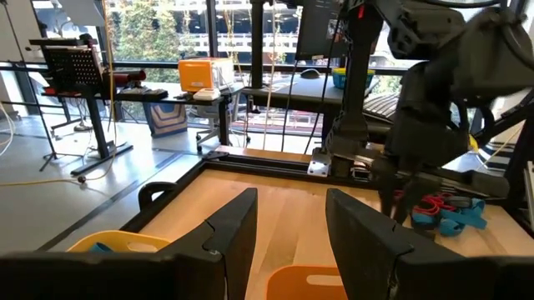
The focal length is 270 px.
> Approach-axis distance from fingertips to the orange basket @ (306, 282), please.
Roughly 153 millimetres
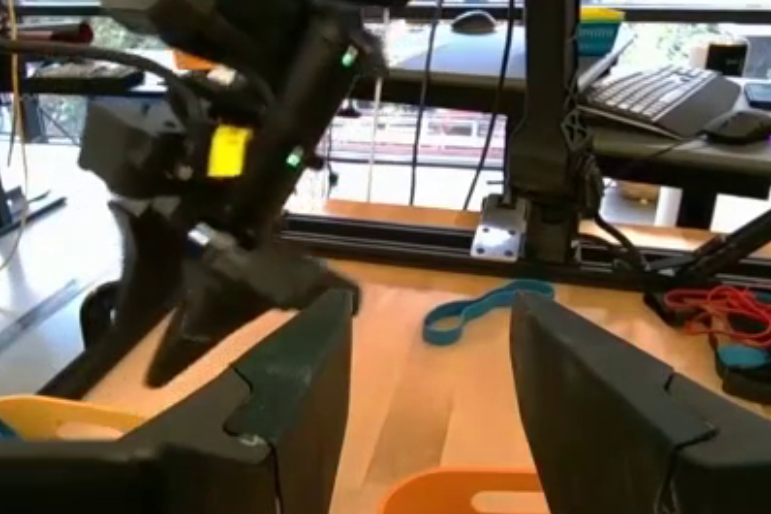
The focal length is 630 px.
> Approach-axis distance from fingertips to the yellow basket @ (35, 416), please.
Roughly 209 millimetres
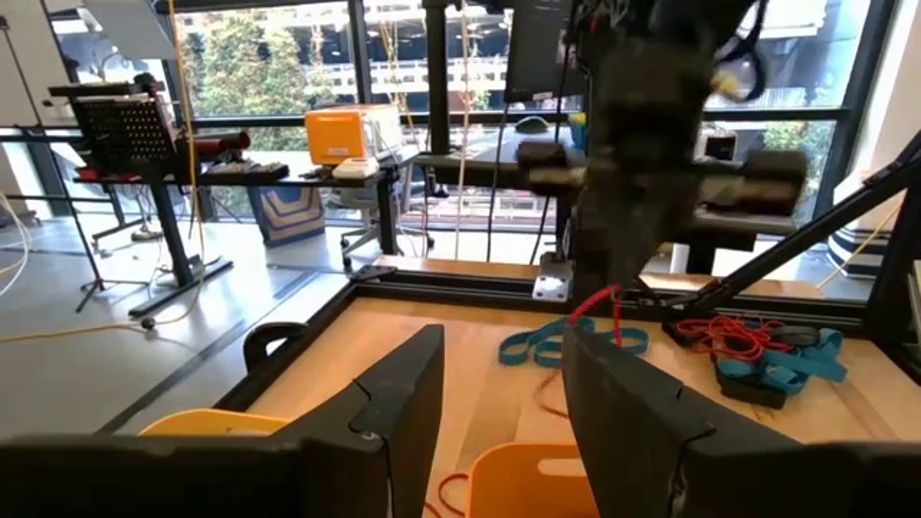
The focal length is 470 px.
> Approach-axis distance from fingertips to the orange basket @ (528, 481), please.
Roughly 164 millimetres
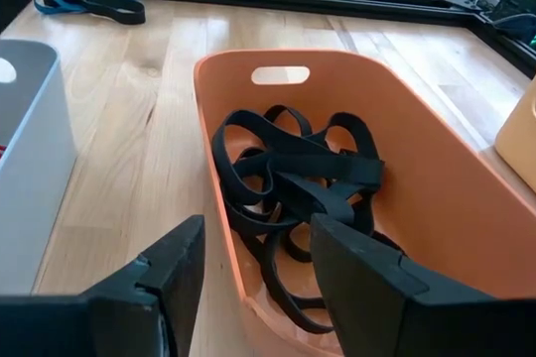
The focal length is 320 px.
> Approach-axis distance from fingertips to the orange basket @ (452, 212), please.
Roughly 78 millimetres
